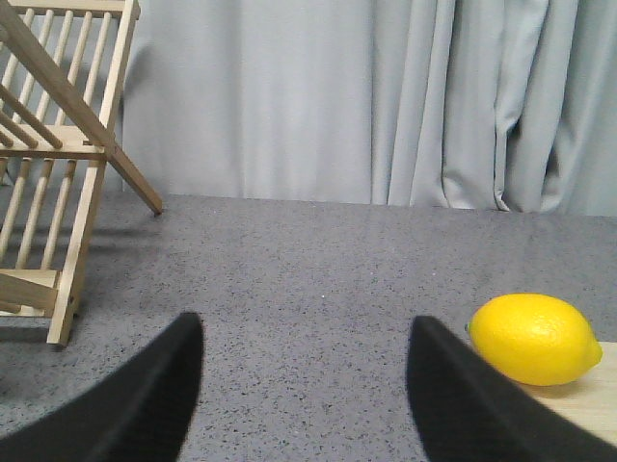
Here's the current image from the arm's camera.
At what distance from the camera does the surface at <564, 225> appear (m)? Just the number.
0.677
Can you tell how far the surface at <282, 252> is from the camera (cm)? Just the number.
57.3
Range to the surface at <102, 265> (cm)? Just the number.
53.2
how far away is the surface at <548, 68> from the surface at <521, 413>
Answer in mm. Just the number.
639
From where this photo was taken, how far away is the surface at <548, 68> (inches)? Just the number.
24.3
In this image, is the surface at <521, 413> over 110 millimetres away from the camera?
Nope.
